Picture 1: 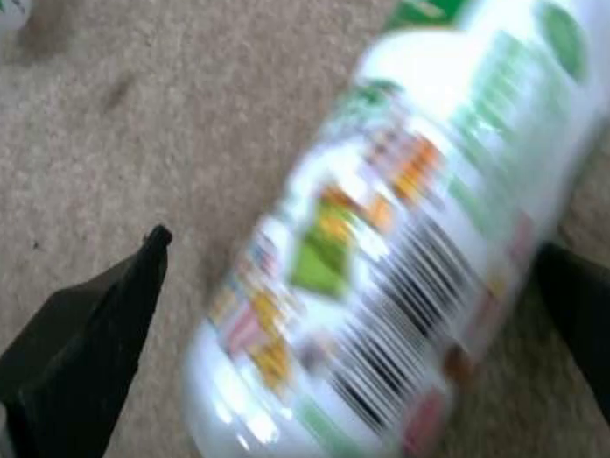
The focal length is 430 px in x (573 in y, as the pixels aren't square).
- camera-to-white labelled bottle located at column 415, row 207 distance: 8.3cm
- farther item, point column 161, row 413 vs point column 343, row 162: point column 161, row 413
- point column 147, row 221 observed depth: 14.2cm
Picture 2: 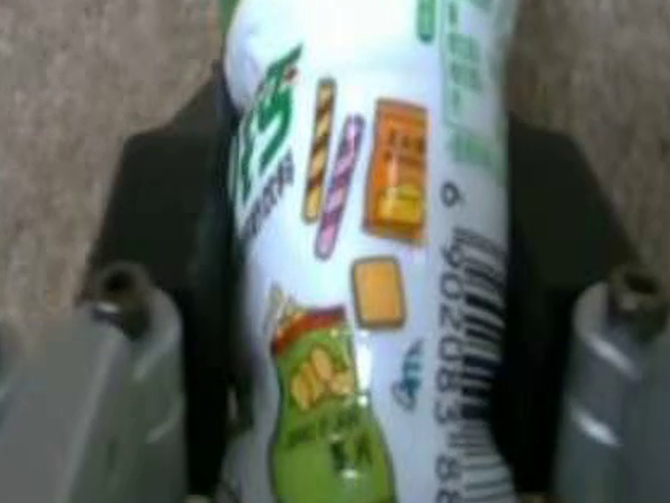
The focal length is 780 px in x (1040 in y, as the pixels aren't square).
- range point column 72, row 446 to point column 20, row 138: 8.2cm
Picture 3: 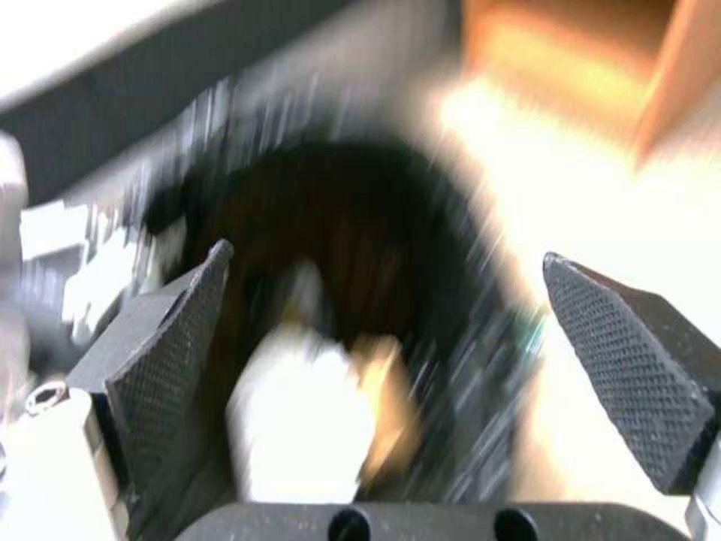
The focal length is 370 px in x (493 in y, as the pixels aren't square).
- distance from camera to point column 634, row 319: 8.0cm
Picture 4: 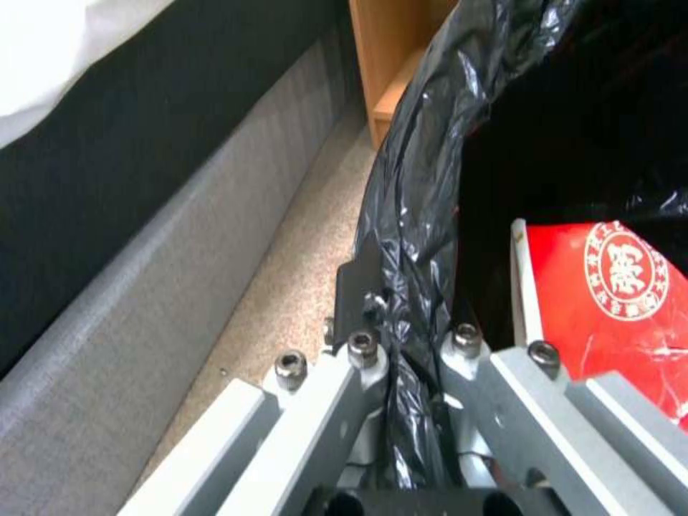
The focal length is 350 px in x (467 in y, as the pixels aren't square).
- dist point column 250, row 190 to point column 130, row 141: 20.9cm
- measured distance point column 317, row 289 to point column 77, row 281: 31.2cm
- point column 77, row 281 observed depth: 36.3cm
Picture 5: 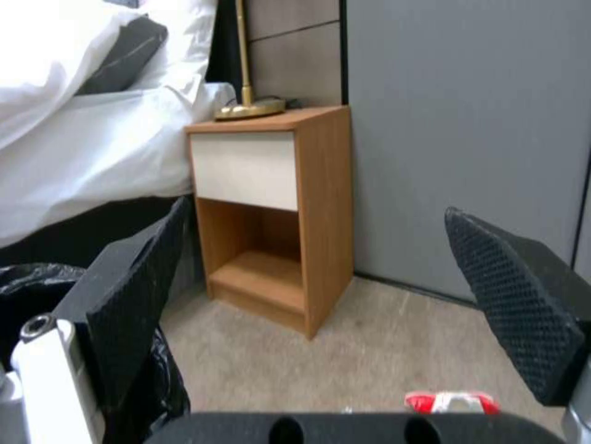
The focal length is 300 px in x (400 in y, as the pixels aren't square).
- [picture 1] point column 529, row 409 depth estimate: 10.9cm
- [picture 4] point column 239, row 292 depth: 58.3cm
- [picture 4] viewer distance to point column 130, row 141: 37.1cm
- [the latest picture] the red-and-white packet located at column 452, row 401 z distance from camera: 54.5cm
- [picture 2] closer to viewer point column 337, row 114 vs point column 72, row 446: point column 72, row 446
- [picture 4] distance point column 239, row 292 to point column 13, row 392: 29.7cm
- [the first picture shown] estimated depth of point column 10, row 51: 17.1cm
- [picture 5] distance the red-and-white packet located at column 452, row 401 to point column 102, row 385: 61.7cm
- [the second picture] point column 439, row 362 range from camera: 9.0cm
